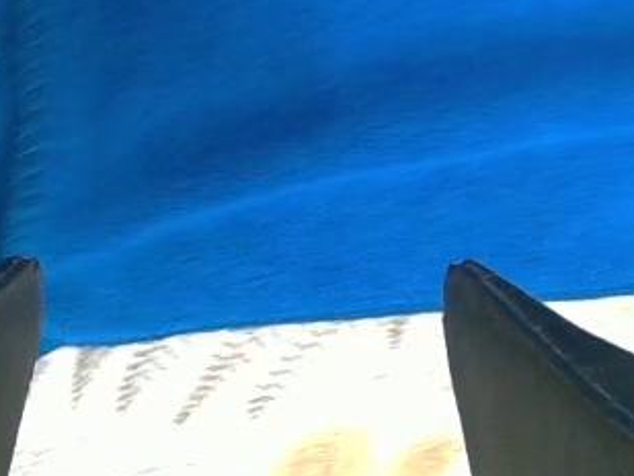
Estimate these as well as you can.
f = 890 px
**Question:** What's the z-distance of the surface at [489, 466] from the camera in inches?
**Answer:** 4.9

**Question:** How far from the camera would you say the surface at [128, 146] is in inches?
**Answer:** 7.1

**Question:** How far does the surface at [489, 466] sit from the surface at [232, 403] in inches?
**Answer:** 4.9

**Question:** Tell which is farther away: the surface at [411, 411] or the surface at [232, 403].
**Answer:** surface at [411, 411]

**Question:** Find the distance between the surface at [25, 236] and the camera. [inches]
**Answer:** 7.0

